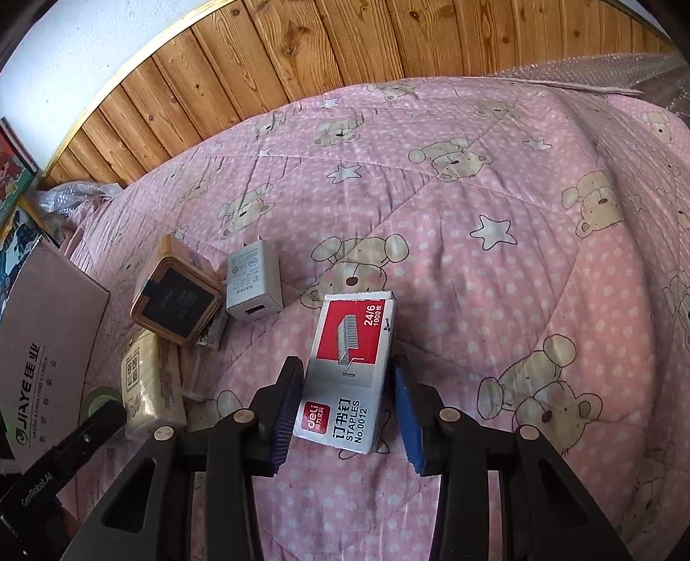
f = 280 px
Of the spot at <175, 342> and the spot at <469, 358>, the one with the larger depth is the spot at <175, 342>.
Of the spot at <204, 411> and the spot at <454, 119>, the one with the larger depth is the spot at <454, 119>.
In the real scene, the spot at <191, 289> and the spot at <469, 358> are separated by 15.0 cm, point to point.
From the viewpoint of this photo, the spot at <191, 289> is 13.9 cm away.
Taking depth into account, the spot at <415, 350> and the spot at <472, 312> are 3.4 cm apart.
The depth of the spot at <472, 312> is 12.4 cm.
The 3D distance between the spot at <454, 119> and the spot at <204, 411> comes to 31.8 cm.
The spot at <415, 350> appears at a camera distance of 12.3 cm.
